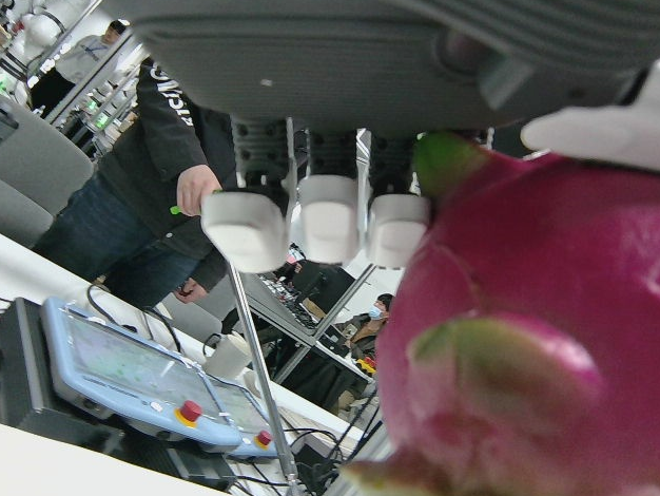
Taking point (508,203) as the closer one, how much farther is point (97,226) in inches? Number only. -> 43.0
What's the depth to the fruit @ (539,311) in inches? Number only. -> 3.3
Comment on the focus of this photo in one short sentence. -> The image is somewhat soft, with the nearby objects slightly blurred.
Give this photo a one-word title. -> Robotics
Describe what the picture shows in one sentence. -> A robotic hand with white fingertips is next to a pink dragon fruit, with blue-framed tablet controllers on a white table and people in the background.
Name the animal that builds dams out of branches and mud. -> The beaver
